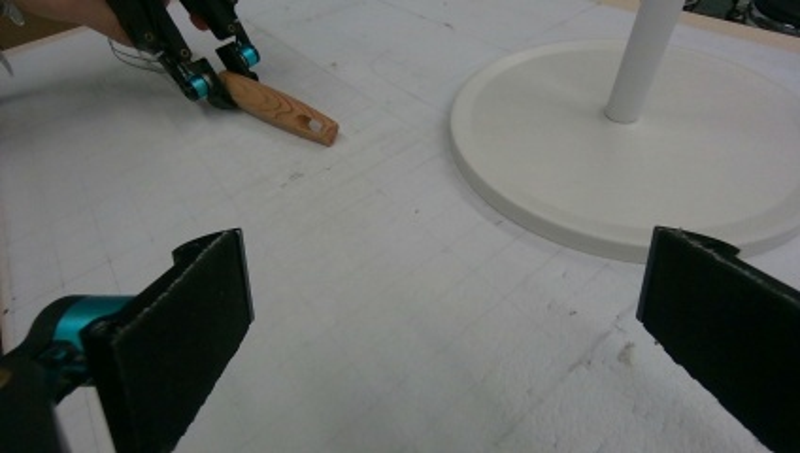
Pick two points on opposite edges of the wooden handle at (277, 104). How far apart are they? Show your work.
Real size ≈ 2.2 cm
Edge pixels: (270, 121), (283, 92)
Apparent size = √((283 − 270)² + (121 − 92)²) = 32 px
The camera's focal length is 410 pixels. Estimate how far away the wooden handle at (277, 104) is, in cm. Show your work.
Distance = focal length × real size / apparent size = 410 × 2.2 / 32 = 28.2 cm
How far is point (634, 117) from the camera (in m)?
0.242
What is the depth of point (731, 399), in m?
0.066
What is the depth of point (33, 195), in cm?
27.0
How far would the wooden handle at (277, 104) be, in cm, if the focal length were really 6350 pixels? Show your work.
Distance = focal length × real size / apparent size = 6350 × 2.2 / 32 = 436.6 cm
